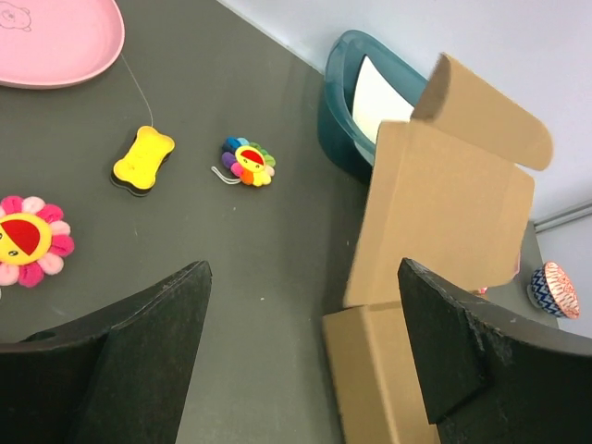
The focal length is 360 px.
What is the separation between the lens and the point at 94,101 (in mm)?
368

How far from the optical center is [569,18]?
53.4cm

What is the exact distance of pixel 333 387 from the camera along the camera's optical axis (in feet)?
1.304

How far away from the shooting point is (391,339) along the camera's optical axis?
1.478ft

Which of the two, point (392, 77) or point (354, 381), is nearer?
point (354, 381)

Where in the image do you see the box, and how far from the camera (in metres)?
(444, 231), 0.388 metres

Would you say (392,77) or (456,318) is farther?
(392,77)

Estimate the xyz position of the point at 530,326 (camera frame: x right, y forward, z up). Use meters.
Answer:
(0.051, 0.080, -0.023)

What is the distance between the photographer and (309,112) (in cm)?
56.0

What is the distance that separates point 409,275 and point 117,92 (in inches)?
14.99

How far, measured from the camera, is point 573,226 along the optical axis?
2.888 ft

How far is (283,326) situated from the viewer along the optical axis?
393 millimetres

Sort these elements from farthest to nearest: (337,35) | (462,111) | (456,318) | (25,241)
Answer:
(337,35) > (462,111) > (25,241) > (456,318)

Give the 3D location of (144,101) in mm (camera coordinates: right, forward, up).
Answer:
(-175, 401, 136)

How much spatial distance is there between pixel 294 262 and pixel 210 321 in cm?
12.6

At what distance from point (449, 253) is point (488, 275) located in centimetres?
10.5

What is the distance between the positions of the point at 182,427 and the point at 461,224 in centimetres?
34.3

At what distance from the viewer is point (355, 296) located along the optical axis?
33.3cm
